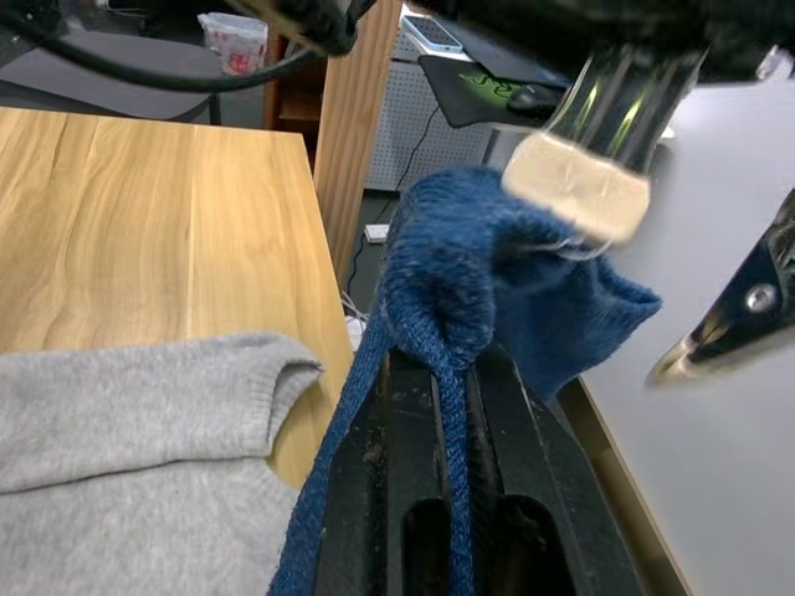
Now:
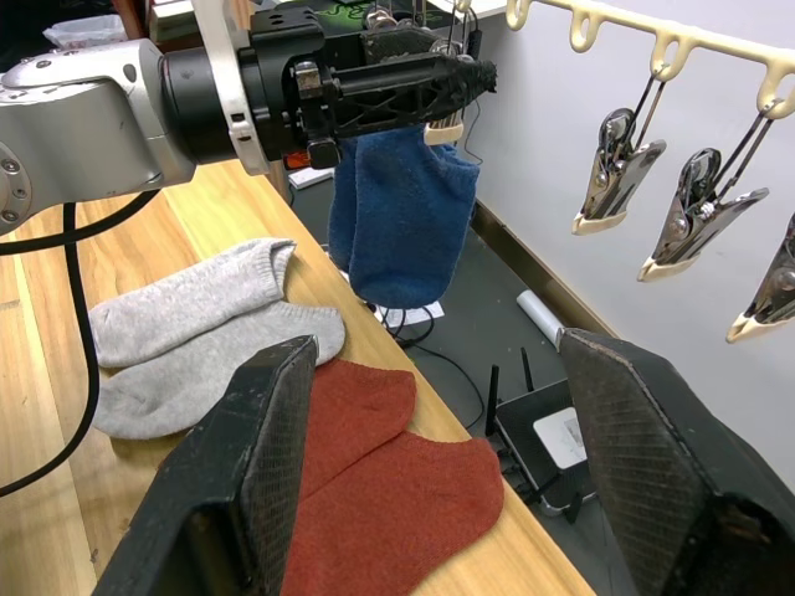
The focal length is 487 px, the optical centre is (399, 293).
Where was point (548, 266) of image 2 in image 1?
[613, 434]
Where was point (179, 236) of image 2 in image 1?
[176, 286]
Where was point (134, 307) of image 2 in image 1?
[44, 381]
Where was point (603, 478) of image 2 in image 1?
on the gripper
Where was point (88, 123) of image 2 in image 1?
out of view
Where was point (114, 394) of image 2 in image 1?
out of view
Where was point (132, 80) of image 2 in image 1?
out of view
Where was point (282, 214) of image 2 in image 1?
[327, 305]
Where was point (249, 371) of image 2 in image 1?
on the gripper
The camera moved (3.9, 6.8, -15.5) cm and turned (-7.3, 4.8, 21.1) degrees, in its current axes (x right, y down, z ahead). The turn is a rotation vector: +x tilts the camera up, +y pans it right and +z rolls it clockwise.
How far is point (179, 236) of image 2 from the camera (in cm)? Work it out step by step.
Match in image 1: (176, 286)
Lens distortion: small
With the camera's turn undone = (176, 286) rotated by (7.3, -4.8, -21.1) degrees = (127, 316)
Disparity in y = 316 - 236 = 80 px
Pixels from centre = 316 - 293 = 23 px
Depth = (focal length * move down - pixels from centre * move ahead) / disparity = (487 * 6.8 - 23 * (-15.5)) / 80 = (3311.6 - (-356.5)) / 80 = 3668.1 / 80 = 45.9 cm
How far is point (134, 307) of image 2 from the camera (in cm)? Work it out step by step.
Match in image 1: (44, 381)
Lens distortion: small
With the camera's turn undone = (44, 381) rotated by (7.3, -4.8, -21.1) degrees = (39, 455)
Disparity in y = 455 - 307 = 148 px
Pixels from centre = 455 - 293 = 162 px
Depth = (focal length * move down - pixels from centre * move ahead) / disparity = (487 * 6.8 - 162 * (-15.5)) / 148 = (3311.6 - (-2511)) / 148 = 5822.6 / 148 = 39.3 cm
